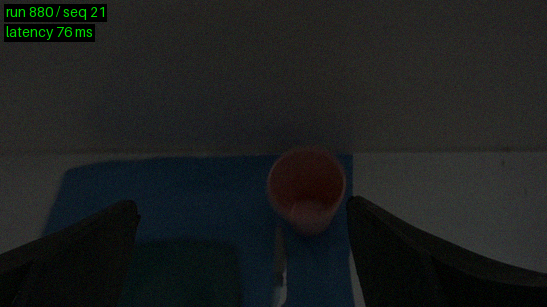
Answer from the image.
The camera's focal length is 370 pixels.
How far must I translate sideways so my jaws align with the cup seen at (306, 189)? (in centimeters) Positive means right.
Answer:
8.0
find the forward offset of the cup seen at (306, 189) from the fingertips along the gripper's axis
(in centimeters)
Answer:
21.1
